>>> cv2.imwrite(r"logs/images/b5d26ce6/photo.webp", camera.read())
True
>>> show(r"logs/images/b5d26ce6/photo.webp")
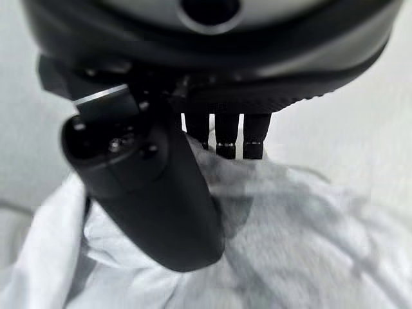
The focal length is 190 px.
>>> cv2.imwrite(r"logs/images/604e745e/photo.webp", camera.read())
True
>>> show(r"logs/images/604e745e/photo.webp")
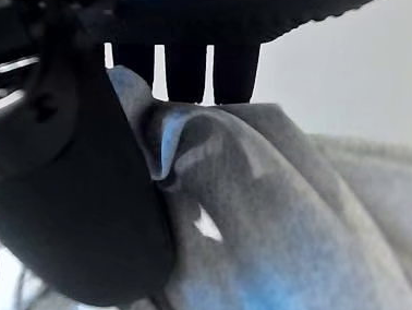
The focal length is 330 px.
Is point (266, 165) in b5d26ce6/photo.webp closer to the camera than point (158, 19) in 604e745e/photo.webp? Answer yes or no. no
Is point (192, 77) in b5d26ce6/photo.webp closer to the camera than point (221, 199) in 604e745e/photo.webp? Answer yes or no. yes
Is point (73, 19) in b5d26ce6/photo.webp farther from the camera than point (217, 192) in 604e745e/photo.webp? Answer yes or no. no
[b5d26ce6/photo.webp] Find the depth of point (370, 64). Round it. approx. 8 centimetres
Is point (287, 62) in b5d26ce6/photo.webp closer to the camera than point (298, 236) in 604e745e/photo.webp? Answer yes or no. yes
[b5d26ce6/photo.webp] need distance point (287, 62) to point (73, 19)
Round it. approx. 6 centimetres
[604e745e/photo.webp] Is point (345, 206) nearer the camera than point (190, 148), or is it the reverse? point (190, 148)
